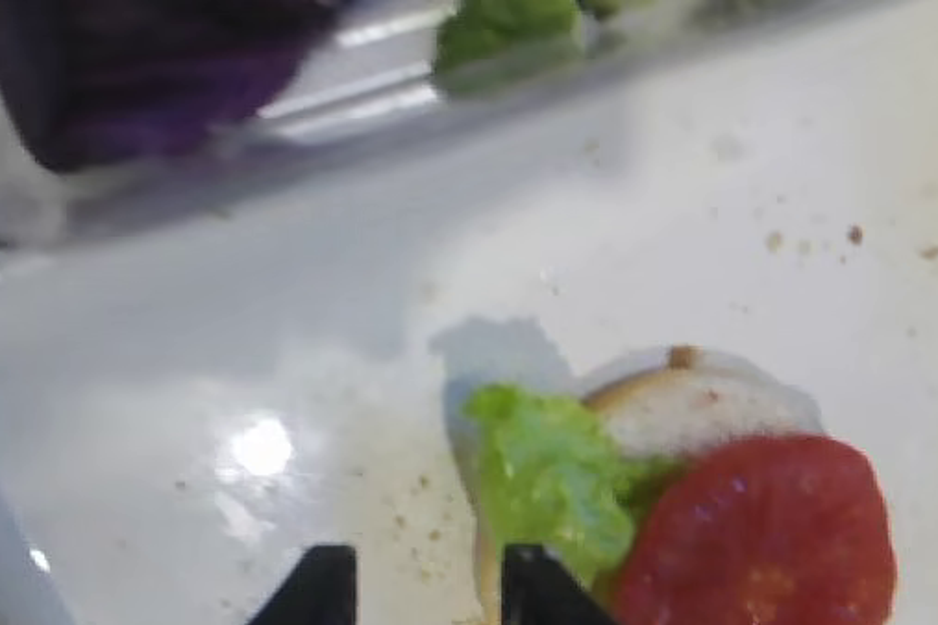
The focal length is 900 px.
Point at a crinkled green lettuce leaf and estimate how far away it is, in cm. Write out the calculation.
Location: (559, 489)
Opposite edges: (480, 437), (636, 534)
Size in pixels = √((636 − 480)² + (534 − 437)²) = 184 px
Physical size ≈ 3.5 cm
Depth = focal length × physical size ÷ size in pixels = 900 × 3.5 ÷ 184 = 17.1 cm
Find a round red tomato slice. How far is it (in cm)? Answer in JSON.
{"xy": [757, 577], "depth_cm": 18.9}
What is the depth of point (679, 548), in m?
0.179
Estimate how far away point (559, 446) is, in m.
0.168
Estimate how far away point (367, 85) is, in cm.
16.7
